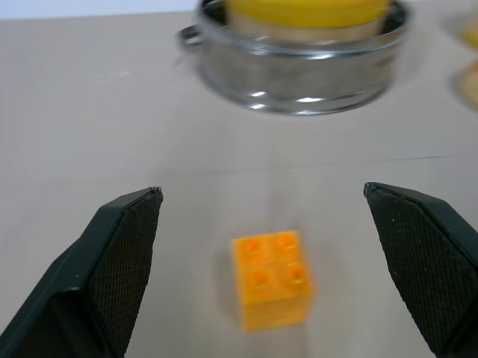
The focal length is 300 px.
How much is the width of the orange-yellow cube?
approx. 1.3 inches
What distance separates the steel pot from the orange-yellow cube?
approx. 7.4 inches
The orange-yellow cube: how long?
approx. 1.8 inches
